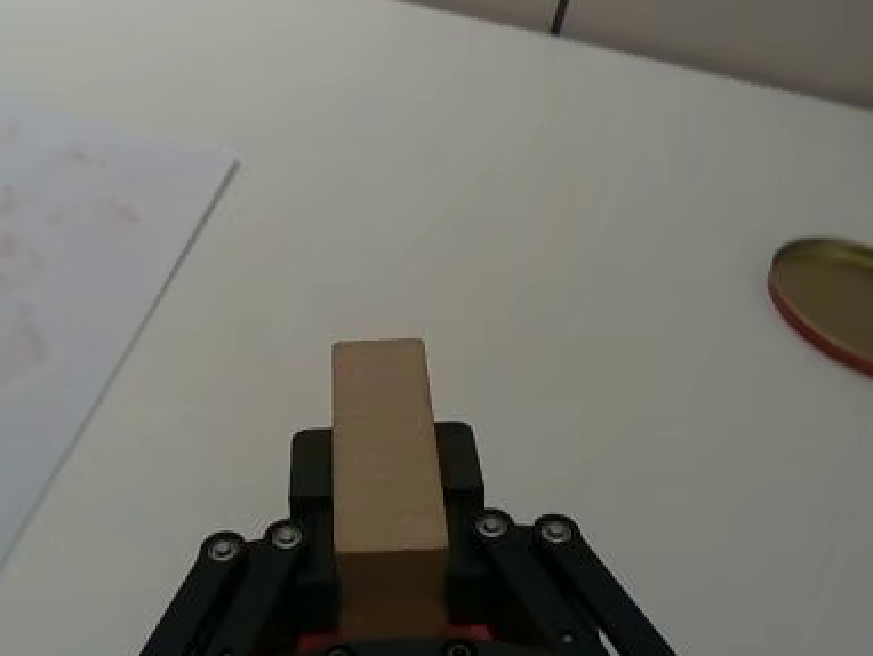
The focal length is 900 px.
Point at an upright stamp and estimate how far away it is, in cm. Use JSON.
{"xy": [382, 462], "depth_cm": 14.8}
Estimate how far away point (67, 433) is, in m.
0.213
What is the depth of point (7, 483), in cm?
20.0
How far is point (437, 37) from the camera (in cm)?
41.1
